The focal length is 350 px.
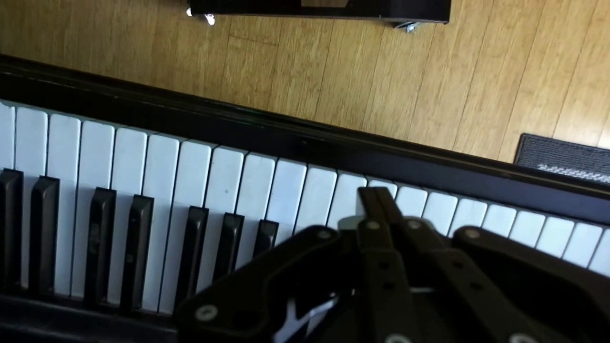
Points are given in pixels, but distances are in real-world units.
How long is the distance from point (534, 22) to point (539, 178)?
872 mm

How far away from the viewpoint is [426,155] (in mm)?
282

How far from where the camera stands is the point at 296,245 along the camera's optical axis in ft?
0.38

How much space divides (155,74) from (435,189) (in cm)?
92.8

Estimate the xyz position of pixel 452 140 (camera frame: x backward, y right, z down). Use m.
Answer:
(-0.989, 0.408, -0.092)

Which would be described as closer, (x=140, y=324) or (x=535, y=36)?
(x=140, y=324)

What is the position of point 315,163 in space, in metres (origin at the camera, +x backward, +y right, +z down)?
(-0.274, 0.006, -0.008)

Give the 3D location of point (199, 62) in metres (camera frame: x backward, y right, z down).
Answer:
(-0.964, -0.298, -0.305)

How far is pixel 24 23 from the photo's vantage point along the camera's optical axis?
953 mm

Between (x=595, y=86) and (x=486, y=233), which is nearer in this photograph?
(x=486, y=233)

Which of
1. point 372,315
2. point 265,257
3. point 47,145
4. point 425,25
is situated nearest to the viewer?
point 372,315

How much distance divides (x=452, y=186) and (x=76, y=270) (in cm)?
30.3

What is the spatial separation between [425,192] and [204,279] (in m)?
0.18

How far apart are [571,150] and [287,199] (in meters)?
1.05

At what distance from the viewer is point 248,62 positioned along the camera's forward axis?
95.8 cm

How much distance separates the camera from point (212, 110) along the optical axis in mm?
280

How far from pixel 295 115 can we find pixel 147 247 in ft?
2.46

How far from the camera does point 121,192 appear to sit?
263 millimetres

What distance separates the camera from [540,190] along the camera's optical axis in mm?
274

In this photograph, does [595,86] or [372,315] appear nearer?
[372,315]

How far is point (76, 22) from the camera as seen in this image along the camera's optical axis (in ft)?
3.12

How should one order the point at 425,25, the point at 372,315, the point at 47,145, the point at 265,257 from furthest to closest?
the point at 425,25 → the point at 47,145 → the point at 265,257 → the point at 372,315

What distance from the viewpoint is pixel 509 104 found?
0.97 meters
